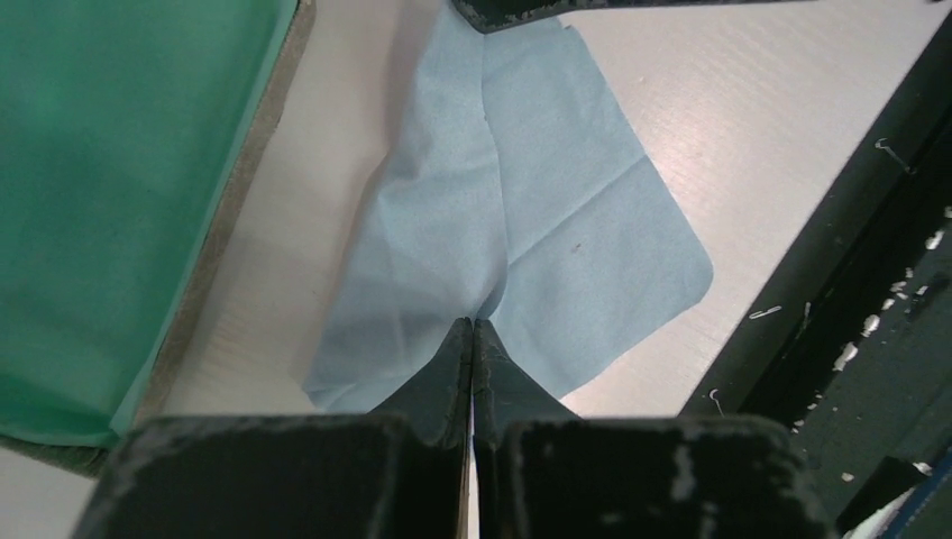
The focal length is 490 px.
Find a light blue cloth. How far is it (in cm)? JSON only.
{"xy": [523, 233], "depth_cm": 15.5}
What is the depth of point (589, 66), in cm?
14.5
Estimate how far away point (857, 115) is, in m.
0.154
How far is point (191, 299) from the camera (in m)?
0.144
